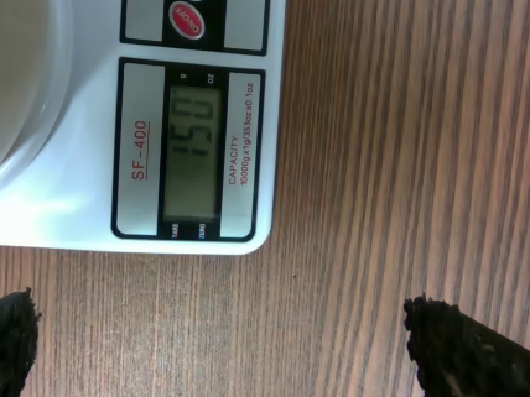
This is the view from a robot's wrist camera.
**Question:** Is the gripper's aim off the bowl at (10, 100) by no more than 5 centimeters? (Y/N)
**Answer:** N

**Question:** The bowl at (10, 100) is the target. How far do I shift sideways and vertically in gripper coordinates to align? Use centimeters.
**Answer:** left by 5 centimeters, up by 5 centimeters

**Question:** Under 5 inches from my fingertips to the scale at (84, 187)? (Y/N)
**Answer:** Y

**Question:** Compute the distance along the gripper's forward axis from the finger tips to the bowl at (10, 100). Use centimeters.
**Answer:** ~2 centimeters

